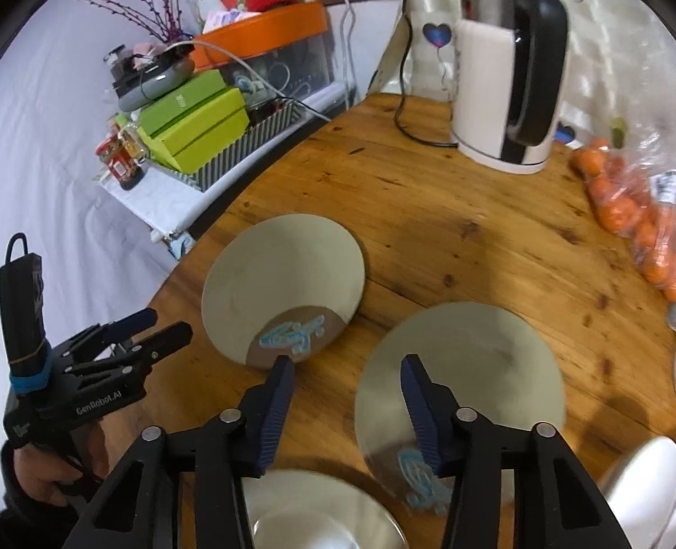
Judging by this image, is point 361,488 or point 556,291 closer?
point 361,488

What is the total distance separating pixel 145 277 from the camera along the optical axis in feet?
3.15

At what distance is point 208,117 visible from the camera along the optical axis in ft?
1.12

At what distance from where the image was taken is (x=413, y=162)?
308 millimetres

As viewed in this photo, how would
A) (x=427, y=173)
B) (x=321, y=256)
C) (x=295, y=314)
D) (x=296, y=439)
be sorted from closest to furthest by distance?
(x=296, y=439) < (x=295, y=314) < (x=321, y=256) < (x=427, y=173)

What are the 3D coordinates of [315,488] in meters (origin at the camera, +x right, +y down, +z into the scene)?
(-0.016, 0.141, 0.143)

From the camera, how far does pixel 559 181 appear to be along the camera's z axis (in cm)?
25.7

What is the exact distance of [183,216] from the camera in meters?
0.35

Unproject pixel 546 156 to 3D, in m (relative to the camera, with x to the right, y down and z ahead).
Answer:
(0.266, -0.157, 0.257)

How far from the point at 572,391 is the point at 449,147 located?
31.5 centimetres

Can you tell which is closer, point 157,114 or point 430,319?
point 430,319

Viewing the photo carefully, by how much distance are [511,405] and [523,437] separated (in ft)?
0.37

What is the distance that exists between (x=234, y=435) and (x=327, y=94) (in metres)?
0.60

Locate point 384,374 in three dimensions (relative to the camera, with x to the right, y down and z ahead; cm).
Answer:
(3.1, 6.7, 17.4)

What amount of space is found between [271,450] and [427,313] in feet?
0.48

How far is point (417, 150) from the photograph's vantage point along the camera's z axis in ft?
1.05

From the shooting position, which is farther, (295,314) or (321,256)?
(321,256)

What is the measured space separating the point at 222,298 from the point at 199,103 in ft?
1.08

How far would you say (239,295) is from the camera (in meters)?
0.24

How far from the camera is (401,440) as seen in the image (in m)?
0.15

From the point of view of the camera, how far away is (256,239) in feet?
0.86

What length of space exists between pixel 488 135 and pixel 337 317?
0.873 feet

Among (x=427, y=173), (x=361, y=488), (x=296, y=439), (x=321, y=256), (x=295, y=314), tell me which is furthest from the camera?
(x=427, y=173)
